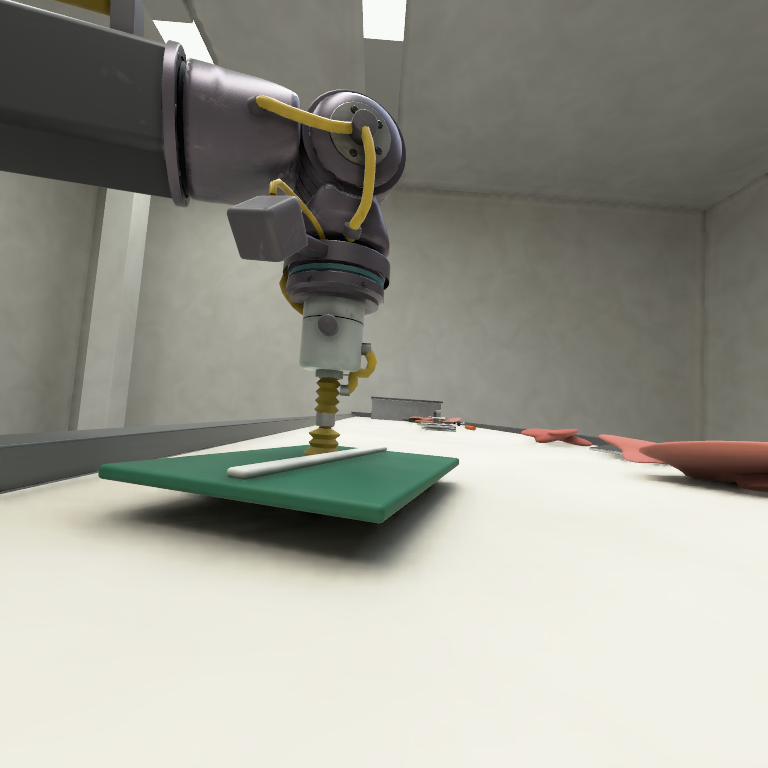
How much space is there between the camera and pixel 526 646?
0.09 m

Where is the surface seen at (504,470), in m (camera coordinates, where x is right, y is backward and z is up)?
(0.121, -0.403, -0.087)

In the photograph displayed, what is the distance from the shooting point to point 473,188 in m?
6.01

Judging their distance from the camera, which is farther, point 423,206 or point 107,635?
point 423,206

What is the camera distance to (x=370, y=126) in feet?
0.76

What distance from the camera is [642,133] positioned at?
465.8 cm

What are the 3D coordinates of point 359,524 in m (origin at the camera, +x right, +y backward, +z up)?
(-0.011, -0.175, -0.061)

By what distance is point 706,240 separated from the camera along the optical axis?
20.035 ft

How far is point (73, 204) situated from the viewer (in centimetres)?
554.8

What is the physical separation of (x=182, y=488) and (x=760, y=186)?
764.5cm

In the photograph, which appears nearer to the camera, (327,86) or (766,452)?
(766,452)

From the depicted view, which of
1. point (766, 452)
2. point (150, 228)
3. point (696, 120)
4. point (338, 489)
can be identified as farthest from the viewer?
point (150, 228)

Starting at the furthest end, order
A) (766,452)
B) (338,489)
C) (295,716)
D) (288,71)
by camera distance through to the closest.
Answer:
(288,71) → (766,452) → (338,489) → (295,716)

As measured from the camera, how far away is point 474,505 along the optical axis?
0.23 m

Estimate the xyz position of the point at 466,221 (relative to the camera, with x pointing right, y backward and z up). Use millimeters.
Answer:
(1248, -6073, 2458)

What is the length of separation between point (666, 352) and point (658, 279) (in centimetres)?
111.4

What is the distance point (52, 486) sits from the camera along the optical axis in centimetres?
20.5

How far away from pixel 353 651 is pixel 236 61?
5.39 m

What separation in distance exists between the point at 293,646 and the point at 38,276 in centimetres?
676.3

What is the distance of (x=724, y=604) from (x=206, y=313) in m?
6.47

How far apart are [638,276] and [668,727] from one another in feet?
23.94

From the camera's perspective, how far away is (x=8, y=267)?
183.41 inches

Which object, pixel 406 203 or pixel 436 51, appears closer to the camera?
pixel 436 51
